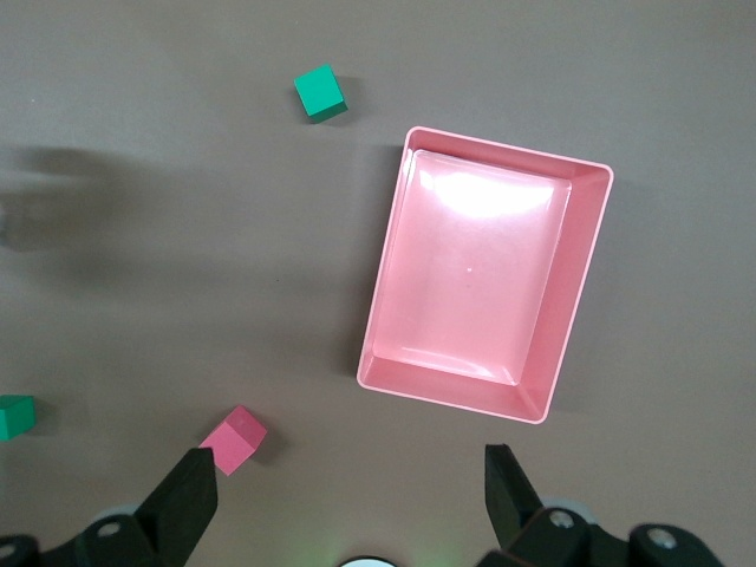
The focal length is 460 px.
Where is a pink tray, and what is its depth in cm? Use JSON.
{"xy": [494, 223], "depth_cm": 62.6}
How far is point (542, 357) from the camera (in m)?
0.601
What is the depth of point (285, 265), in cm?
65.4
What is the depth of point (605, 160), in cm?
60.5
